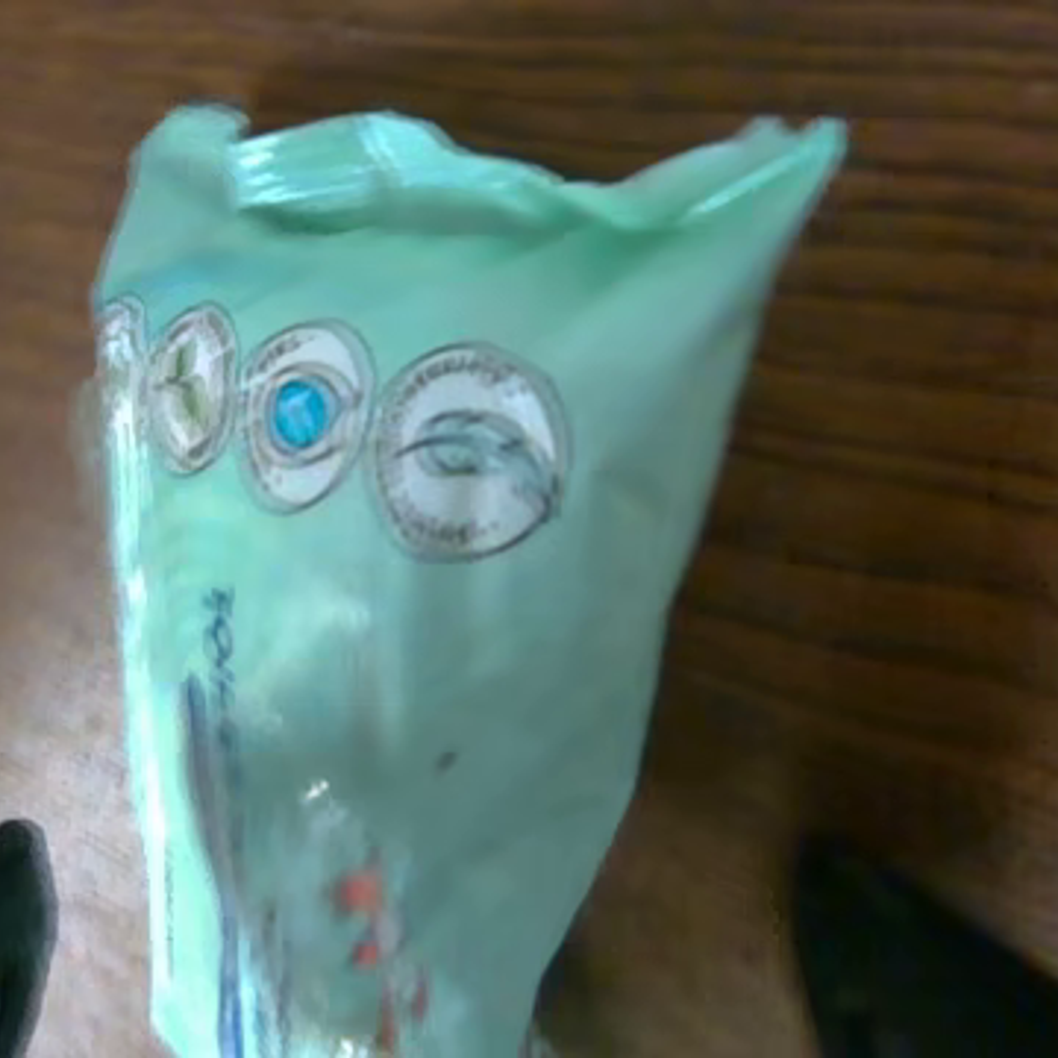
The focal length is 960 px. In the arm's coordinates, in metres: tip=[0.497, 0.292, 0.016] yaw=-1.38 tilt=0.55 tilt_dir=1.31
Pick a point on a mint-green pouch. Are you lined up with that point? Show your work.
Mint-green pouch: at (427, 336)
Spot straight below the gripper: (412, 875)
Error right in the image ≈ 0.002 m
Error up in the image ≈ 0.053 m
Image right, in the arm's axes = (cos(yaw), sin(yaw)) = (cos(-1.38), sin(-1.38)) = (0.190, -0.982)
Image up, in the arm's axes = (-sin(yaw), cos(yaw)) = (0.982, 0.190)
Move = error right * image right + error up * image up = 0.002 * (0.190, -0.982) + 0.053 * (0.982, 0.190) = (0.052, 0.008) m
Target = tip + move = (0.497, 0.292) + (0.052, 0.008) = (0.549, 0.300) m
Distance to move = sqrt(0.052^2 + 0.008^2) = 0.053 m
Lined up (within 0.02 m)? 0.053 >= 0.02, so no
